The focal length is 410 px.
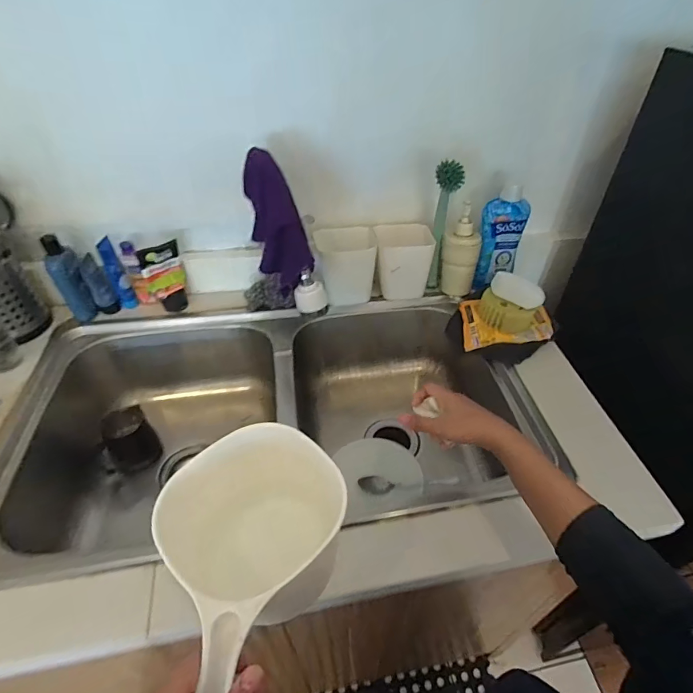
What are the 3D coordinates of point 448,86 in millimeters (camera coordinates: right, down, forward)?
(193, -479, 771)

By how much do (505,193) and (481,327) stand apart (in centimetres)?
25.8

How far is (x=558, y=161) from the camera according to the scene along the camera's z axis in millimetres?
824

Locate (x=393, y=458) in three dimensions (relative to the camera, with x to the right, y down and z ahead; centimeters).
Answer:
(9.2, 21.1, 76.3)

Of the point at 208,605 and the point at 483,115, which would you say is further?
the point at 483,115

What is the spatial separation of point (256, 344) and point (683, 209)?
0.742m

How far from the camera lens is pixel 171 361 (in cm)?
86.2

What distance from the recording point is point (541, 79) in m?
0.744

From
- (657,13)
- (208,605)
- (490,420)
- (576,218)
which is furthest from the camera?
(576,218)

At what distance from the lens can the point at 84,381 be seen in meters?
0.791

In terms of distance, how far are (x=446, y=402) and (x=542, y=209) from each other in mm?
647

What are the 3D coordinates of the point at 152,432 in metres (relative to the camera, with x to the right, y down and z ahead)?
(-0.359, 0.164, 0.809)

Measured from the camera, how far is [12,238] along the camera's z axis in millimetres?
795

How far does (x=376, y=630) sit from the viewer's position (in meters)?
0.678

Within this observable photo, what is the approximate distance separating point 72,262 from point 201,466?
56.5 cm

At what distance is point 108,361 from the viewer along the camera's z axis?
80.7 centimetres

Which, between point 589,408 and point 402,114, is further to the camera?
point 402,114

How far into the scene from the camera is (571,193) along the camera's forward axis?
34.11 inches

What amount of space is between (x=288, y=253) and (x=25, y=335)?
0.510 metres

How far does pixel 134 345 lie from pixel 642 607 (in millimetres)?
845

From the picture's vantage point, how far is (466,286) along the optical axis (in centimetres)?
85.2

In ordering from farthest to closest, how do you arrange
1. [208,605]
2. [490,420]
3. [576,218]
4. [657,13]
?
[576,218], [657,13], [490,420], [208,605]

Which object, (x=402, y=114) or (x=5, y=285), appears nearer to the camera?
(x=5, y=285)
